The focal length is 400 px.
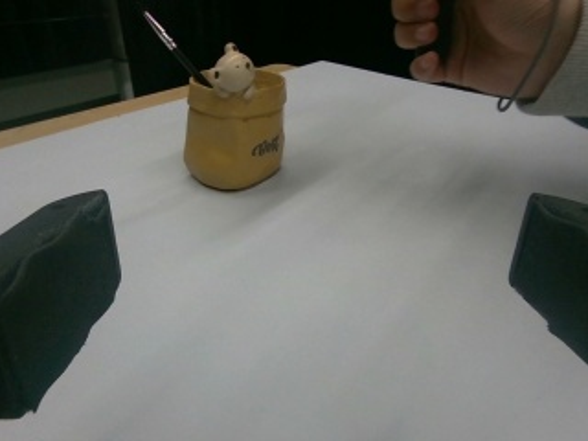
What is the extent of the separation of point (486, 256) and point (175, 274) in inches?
7.90

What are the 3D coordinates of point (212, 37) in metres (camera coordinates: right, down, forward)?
(-0.402, -0.897, 1.944)

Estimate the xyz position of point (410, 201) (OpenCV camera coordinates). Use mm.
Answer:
(94, -16, 324)

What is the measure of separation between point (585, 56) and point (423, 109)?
276 millimetres

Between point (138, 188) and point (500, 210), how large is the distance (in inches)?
11.39

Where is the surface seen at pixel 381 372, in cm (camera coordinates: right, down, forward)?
(4.1, 7.1, 18.7)

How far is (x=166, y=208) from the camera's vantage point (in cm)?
29.5

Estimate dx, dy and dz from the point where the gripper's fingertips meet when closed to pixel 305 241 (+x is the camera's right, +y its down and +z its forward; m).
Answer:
(0.005, 0.019, 0.163)

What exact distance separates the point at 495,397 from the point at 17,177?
14.53 inches

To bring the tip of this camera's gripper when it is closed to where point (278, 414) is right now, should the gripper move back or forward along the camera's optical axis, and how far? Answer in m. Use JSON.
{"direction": "forward", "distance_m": 0.059}

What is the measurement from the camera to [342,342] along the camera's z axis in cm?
20.0

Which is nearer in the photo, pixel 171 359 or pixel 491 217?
pixel 171 359

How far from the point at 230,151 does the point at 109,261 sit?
0.227m

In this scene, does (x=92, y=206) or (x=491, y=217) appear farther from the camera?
(x=491, y=217)

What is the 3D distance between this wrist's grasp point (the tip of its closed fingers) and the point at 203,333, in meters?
0.122

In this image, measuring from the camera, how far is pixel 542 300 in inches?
3.09

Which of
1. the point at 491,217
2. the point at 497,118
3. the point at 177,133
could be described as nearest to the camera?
the point at 491,217

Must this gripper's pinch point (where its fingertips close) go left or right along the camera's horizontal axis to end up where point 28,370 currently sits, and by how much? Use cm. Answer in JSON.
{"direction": "left", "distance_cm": 4.4}

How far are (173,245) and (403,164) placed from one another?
0.229 metres

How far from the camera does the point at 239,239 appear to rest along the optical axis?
0.880 ft

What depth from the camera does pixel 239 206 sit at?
0.996 feet

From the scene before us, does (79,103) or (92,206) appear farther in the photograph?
(79,103)

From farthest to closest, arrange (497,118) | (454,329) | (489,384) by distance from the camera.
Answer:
(497,118)
(454,329)
(489,384)

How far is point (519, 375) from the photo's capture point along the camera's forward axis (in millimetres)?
190

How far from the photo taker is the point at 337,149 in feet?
1.312

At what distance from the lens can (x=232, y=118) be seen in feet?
0.948

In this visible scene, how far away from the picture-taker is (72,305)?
0.071 meters
